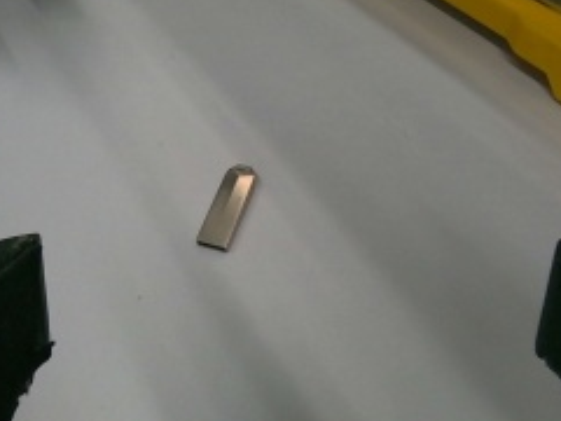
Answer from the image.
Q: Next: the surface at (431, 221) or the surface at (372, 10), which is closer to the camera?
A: the surface at (431, 221)
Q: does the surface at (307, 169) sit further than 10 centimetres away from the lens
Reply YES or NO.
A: YES
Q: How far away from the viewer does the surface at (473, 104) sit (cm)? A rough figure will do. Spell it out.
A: twenty-three centimetres
